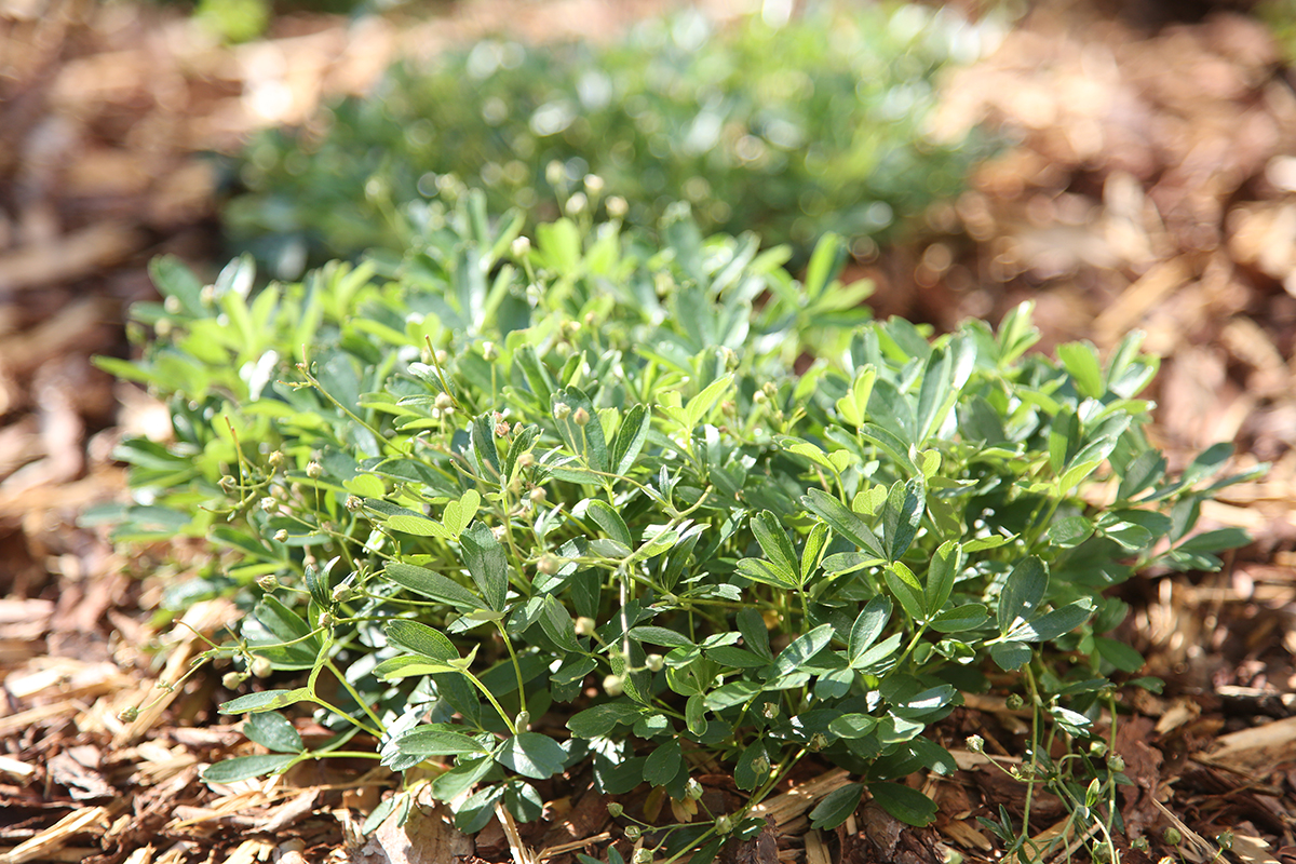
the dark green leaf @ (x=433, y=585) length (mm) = 21
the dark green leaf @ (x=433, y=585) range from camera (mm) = 246
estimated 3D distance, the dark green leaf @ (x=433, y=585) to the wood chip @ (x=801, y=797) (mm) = 96
